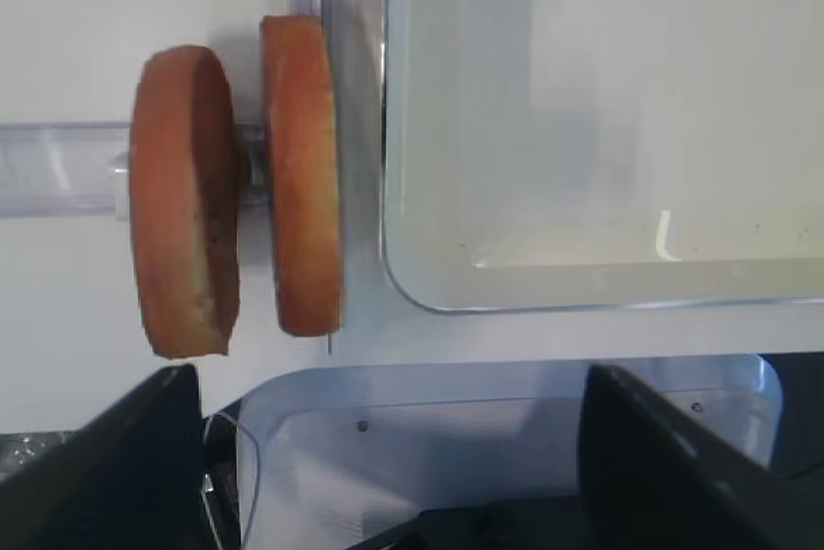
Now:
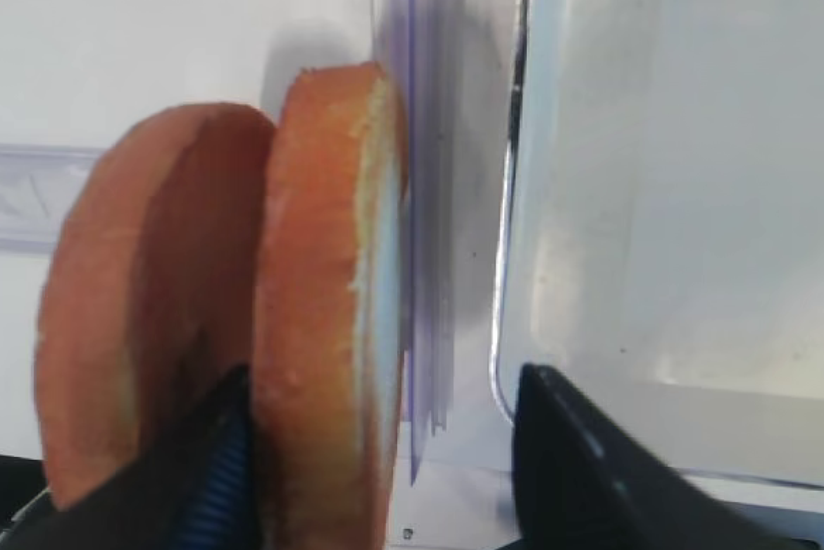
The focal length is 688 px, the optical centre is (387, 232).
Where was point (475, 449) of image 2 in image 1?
[366, 346]
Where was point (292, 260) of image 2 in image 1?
[292, 87]
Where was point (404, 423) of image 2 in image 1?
hidden
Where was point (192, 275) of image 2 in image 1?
[208, 135]
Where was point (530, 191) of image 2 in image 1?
[391, 132]
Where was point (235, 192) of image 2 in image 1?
[217, 104]
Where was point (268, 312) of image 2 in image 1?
[281, 115]
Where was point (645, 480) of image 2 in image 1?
on the gripper
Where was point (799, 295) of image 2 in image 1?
[559, 190]
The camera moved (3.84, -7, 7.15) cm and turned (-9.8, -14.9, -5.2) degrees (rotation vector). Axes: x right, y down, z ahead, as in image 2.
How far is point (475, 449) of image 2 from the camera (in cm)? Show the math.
In image 1: (366, 346)
Lens distortion: small
With the camera's turn undone = (366, 346) rotated by (9.8, 14.9, 5.2) degrees = (542, 234)
Shift in y = 234 - 449 = -215 px
Pixels from centre = 234 - 232 = 2 px
Depth = (focal length * move down - pixels from centre * move ahead) / shift = (688 * (-7) - 2 * 7.15) / (-215) = (-4816 - 14.3) / (-215) = -4830.3 / (-215) = 22.5 cm
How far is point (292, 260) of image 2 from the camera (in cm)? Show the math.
In image 1: (292, 87)
Lens distortion: small
With the camera's turn undone = (292, 87) rotated by (9.8, 14.9, 5.2) degrees = (492, -43)
Shift in y = -43 - 260 = -303 px
Pixels from centre = -43 - 232 = -275 px
Depth = (focal length * move down - pixels from centre * move ahead) / shift = (688 * (-7) - (-275) * 7.15) / (-303) = (-4816 - (-1966.25)) / (-303) = -2849.75 / (-303) = 9.4 cm
